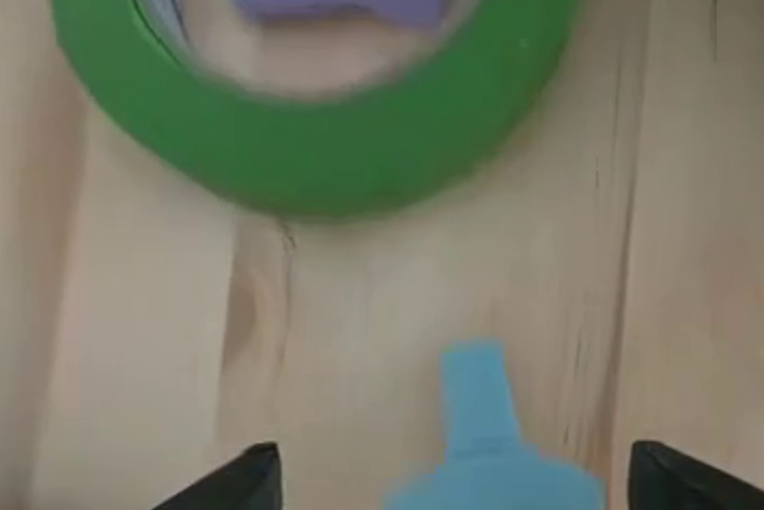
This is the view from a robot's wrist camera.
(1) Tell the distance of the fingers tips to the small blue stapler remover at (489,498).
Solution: 0.4 inches
